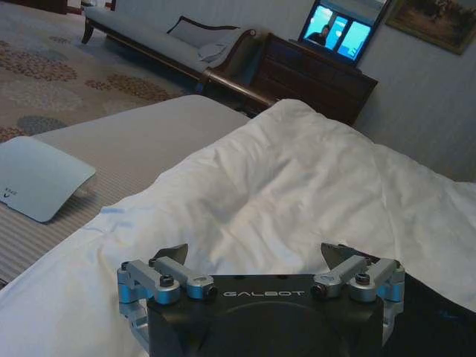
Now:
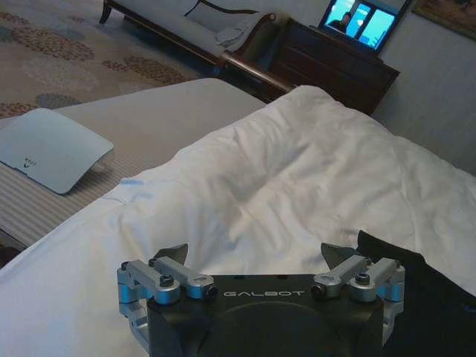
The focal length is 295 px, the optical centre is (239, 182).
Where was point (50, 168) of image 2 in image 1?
[31, 197]
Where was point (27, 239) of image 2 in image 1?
[9, 273]
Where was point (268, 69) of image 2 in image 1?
[250, 83]
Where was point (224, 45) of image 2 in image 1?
[206, 61]
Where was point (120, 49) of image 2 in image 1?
[103, 68]
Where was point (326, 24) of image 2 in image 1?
[306, 38]
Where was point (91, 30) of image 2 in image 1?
[73, 50]
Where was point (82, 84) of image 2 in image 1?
[65, 105]
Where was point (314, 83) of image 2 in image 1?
[296, 96]
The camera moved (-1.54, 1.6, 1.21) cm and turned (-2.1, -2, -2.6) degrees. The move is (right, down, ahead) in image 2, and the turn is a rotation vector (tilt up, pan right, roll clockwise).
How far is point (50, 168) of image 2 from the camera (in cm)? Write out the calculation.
Match in image 1: (31, 197)
Lens distortion: small
Corrected for the turn = (31, 197) rotated by (2.1, 2, 2.6) degrees = (46, 177)
Parallax in y = 177 - 168 = 9 px, too small to triangulate
Depth ≈ 55.1 cm
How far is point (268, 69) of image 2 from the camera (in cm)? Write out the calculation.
Match in image 1: (250, 83)
Lens distortion: small
Corrected for the turn = (250, 83) rotated by (2.1, 2, 2.6) degrees = (265, 71)
Parallax in x = 265 - 268 = -3 px, too small to triangulate
Depth ≈ 296.2 cm
